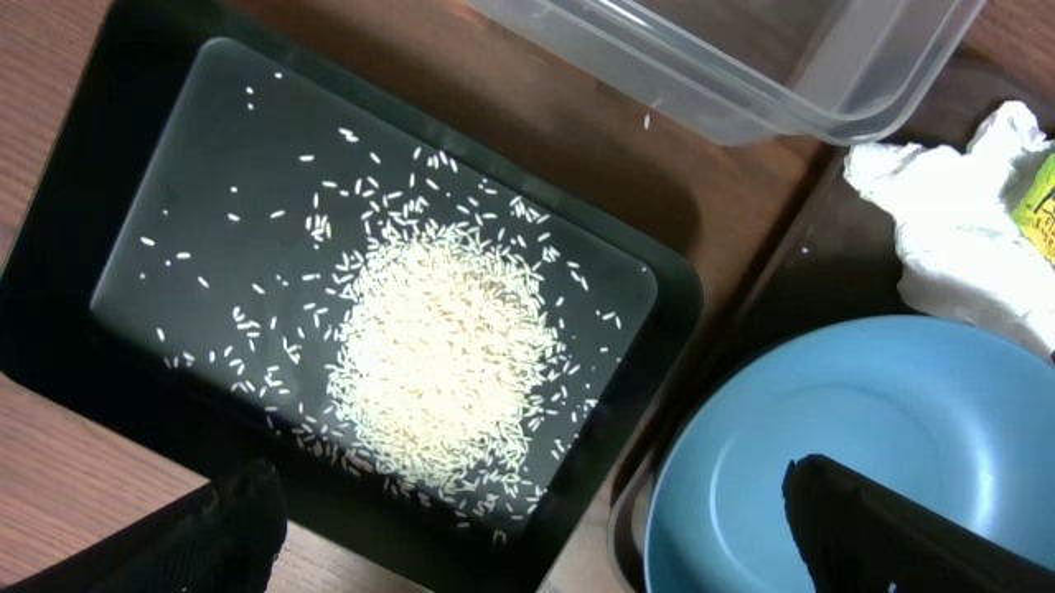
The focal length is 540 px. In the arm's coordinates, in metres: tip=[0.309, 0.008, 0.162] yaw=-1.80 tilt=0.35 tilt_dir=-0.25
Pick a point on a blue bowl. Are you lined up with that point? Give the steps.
Blue bowl: at (910, 396)
Going straight down, the gripper lands at: (527, 328)
Offset right in the picture ≈ 0.187 m
Offset up in the picture ≈ -0.030 m
Picture right, in the arm's axes = (cos(yaw), sin(yaw)) = (cos(-1.80), sin(-1.80)) = (-0.227, -0.974)
Picture up, in the arm's axes = (-sin(yaw), cos(yaw)) = (0.974, -0.227)
Move = offset right * picture right + offset up * picture up = 0.187 * (-0.227, -0.974) + (-0.030) * (0.974, -0.227) = (-0.072, -0.175) m
New position = tip + move = (0.309, 0.008) + (-0.072, -0.175) = (0.237, -0.167) m
Distance to move = sqrt((-0.072)^2 + (-0.175)^2) = 0.189 m
Lined up (within 0.02 m)? 0.189 >= 0.02, so no
